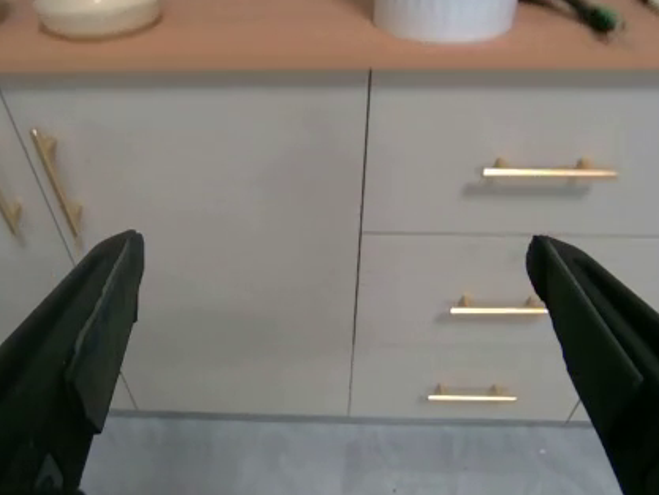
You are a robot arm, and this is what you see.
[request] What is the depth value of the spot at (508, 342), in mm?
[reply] 763 millimeters
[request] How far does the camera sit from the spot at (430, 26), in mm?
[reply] 477 millimeters
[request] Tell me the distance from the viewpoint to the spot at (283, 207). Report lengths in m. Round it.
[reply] 0.60 meters
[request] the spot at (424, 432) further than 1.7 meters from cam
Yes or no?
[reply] No
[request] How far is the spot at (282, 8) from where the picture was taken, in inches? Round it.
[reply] 22 inches
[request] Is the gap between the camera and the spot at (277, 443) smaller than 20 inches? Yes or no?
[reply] No
